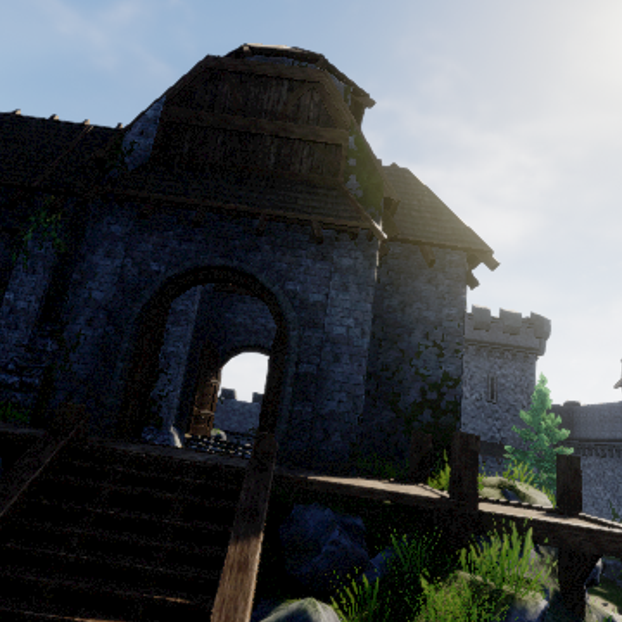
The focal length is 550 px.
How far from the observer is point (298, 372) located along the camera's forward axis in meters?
11.4

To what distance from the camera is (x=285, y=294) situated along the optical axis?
11573 millimetres

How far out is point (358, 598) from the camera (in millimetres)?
6758

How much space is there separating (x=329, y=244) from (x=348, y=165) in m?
1.98

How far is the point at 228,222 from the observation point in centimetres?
1209

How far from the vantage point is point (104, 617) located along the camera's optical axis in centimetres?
601

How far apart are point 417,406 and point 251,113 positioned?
836cm

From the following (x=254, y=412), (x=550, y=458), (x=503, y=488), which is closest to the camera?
(x=503, y=488)

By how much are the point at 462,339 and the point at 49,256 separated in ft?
36.7

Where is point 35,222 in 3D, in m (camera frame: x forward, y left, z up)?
(14.83, 7.55, 2.49)

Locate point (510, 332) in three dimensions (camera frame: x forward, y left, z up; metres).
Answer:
(47.29, -16.68, -1.50)

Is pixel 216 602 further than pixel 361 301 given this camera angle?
No

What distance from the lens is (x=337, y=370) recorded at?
11.5 m

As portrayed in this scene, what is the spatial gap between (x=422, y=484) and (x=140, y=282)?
22.8ft

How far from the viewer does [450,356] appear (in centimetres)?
1474

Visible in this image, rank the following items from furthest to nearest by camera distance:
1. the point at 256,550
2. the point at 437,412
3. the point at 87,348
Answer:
the point at 437,412 > the point at 87,348 > the point at 256,550

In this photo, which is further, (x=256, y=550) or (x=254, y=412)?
(x=254, y=412)

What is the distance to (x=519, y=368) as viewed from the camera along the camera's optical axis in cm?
4753

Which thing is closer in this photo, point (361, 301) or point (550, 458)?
point (361, 301)

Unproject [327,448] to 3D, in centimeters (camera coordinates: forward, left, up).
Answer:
(1120, -31, -256)

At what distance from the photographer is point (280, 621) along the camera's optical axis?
633 cm

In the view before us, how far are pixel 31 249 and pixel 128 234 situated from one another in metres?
4.48

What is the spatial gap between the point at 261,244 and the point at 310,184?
1.79 metres
